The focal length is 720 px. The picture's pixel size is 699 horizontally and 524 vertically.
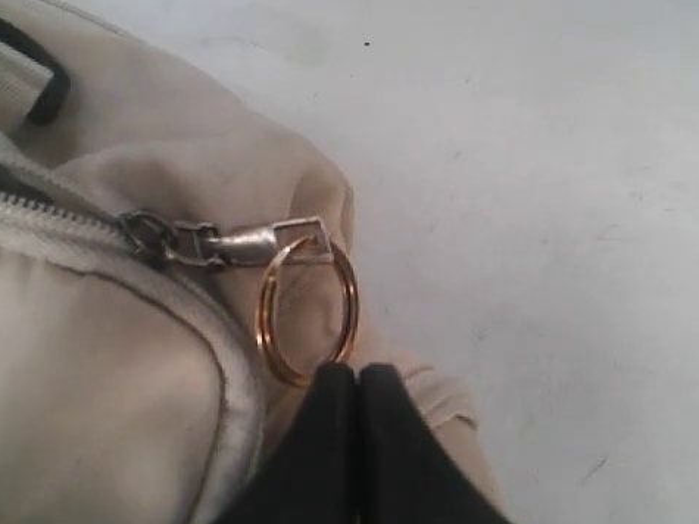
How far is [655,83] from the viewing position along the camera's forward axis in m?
0.352

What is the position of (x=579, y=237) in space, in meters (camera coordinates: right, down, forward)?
(0.095, -0.010, 0.300)

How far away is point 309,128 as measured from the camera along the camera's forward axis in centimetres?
32.8

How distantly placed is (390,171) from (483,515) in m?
0.249

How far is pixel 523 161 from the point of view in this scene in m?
0.322

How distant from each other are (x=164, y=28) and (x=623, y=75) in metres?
0.230

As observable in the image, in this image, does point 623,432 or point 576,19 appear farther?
point 576,19

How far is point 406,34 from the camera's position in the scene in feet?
1.201

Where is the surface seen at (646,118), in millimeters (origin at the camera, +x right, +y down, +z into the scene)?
(139, -67, 338)

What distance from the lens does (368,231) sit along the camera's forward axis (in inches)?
11.74

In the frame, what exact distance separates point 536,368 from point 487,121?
0.124m

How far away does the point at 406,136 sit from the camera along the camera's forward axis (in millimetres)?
328

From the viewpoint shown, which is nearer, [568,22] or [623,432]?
[623,432]

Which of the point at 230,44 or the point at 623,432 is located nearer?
the point at 623,432

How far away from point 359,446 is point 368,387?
0.046ft

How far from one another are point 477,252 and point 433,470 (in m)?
0.215

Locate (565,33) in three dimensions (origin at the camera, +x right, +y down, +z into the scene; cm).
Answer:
(11.2, -11.8, 37.0)

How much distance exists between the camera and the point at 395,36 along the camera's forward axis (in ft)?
1.198

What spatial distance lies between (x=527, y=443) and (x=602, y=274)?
0.080m

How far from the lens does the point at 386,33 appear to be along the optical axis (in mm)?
366

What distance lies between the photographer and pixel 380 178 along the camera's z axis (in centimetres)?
31.4
